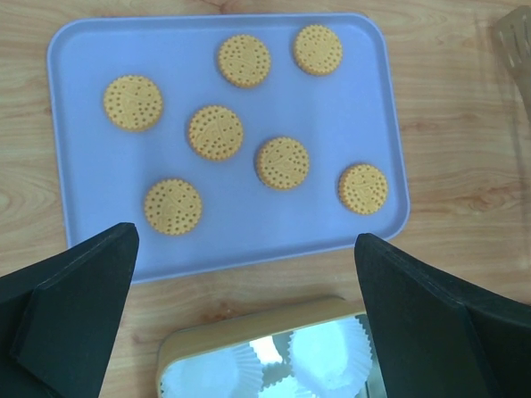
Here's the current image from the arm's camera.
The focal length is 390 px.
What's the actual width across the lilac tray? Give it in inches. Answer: 12.3
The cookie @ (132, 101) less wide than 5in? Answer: yes
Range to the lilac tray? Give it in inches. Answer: 13.7
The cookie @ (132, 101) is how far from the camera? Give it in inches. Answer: 12.8
